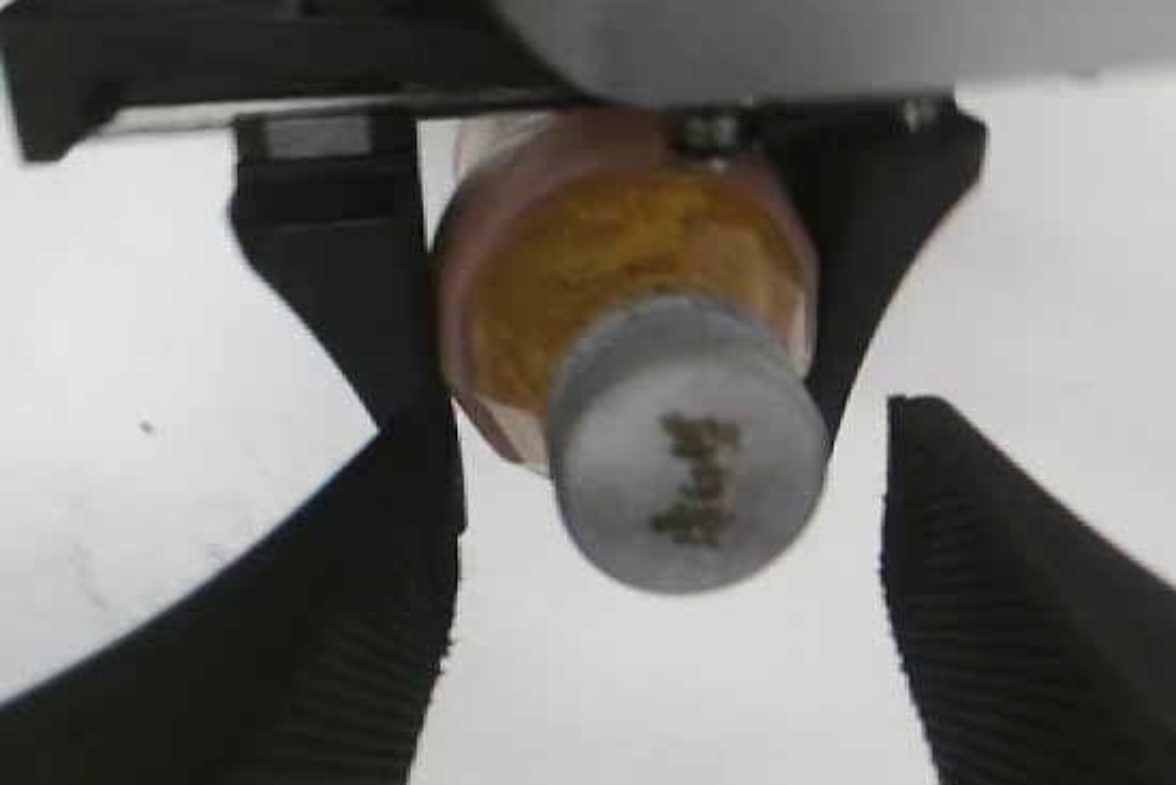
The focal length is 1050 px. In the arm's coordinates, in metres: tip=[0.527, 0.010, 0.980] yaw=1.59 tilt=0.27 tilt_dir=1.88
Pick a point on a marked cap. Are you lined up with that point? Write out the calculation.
Marked cap: pixel (687, 469)
Going straight down, the gripper lands at: (679, 484)
Gap right in the image ~ -0.002 m
Gap up in the image ~ 0.006 m
Image right, in the arm's axes = (cos(yaw), sin(yaw)) = (cos(1.59), sin(1.59)) = (-0.019, 1.000)
Image up, in the arm's axes = (-sin(yaw), cos(yaw)) = (-1.000, -0.019)
Move = gap right * image right + gap up * image up = -0.002 * (-0.019, 1.000) + 0.006 * (-1.000, -0.019) = (-0.006, -0.002) m
Goal = tip + move = (0.527, 0.010) + (-0.006, -0.002) = (0.521, 0.008) m
Length of the move = sqrt((-0.006)**2 + (-0.002)**2) = 0.006 m
Lined up (within 0.02 m)? 0.006 < 0.02, so yes
